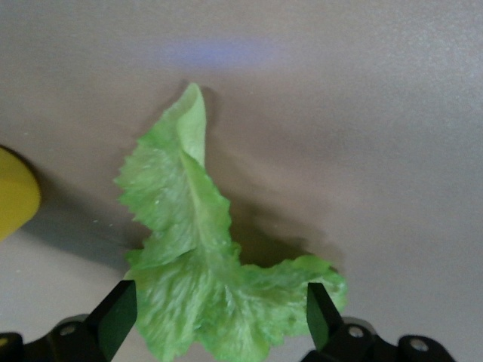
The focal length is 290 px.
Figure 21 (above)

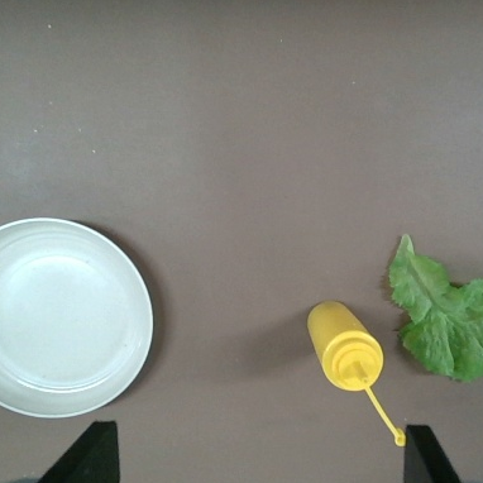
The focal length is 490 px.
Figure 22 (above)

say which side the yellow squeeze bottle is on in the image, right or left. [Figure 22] right
